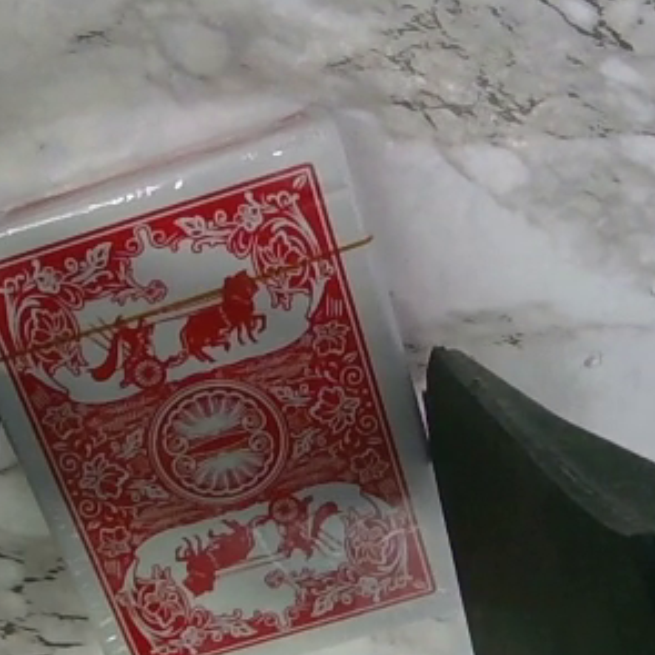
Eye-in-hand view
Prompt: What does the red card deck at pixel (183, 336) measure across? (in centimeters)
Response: 6.3

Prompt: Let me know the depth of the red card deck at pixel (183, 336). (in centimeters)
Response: 13.5

